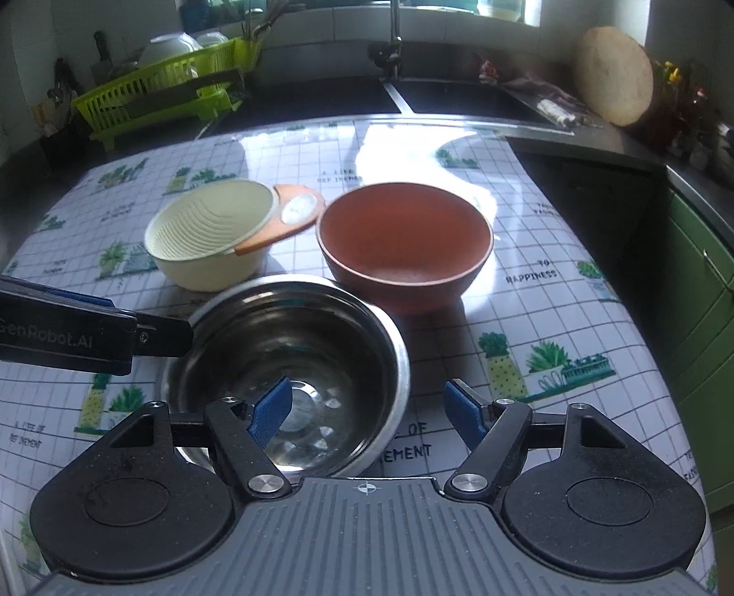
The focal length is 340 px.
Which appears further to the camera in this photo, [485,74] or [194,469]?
[485,74]

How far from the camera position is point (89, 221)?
1.110 ft

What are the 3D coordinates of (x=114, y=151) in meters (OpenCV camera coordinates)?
(-0.615, -0.368, 0.600)

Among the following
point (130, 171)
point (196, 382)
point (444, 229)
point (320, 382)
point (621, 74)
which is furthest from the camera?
point (621, 74)

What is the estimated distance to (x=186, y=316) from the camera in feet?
0.796

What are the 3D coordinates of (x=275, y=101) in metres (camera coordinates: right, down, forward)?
(-0.223, -0.481, 0.693)

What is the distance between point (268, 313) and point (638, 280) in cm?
94.5

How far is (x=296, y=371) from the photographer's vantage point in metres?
0.202

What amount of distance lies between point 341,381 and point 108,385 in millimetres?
181

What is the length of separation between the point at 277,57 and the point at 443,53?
482 mm

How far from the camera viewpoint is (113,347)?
9.7cm

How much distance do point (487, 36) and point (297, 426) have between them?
3.674 feet

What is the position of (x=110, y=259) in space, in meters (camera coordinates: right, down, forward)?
(-0.278, -0.048, 0.291)

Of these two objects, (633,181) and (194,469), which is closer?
(194,469)

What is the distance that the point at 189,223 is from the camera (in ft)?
0.885

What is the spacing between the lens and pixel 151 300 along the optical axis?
255mm

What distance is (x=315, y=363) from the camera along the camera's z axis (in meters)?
0.201

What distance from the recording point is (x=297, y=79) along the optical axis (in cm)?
82.4

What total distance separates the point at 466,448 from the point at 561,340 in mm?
107

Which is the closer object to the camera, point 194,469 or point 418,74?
point 194,469

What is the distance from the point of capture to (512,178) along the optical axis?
0.378 meters

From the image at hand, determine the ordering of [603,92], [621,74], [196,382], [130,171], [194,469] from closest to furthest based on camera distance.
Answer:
[194,469], [196,382], [130,171], [621,74], [603,92]

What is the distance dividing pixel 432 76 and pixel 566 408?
3.265 ft
